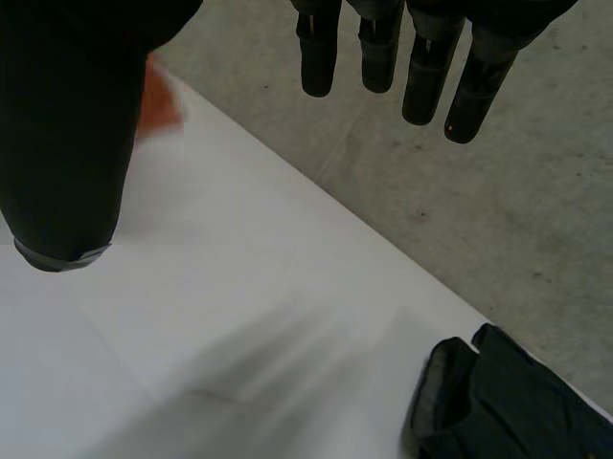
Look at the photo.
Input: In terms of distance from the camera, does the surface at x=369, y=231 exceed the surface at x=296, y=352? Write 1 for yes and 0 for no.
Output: 1
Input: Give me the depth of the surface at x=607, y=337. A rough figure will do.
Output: 22 inches
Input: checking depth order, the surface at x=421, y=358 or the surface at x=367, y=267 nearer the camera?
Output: the surface at x=421, y=358
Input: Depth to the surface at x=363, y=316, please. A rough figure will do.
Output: 17 inches
